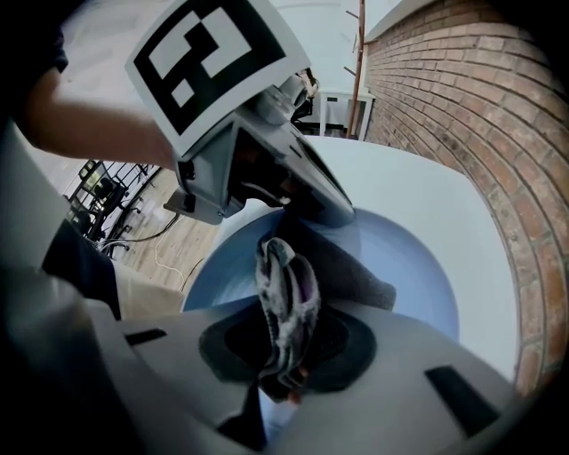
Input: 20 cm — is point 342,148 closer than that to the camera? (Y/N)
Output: N
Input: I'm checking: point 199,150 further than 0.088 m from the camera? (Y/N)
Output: N
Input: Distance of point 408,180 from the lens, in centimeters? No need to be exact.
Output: 21 cm
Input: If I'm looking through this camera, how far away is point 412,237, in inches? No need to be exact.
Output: 4 in
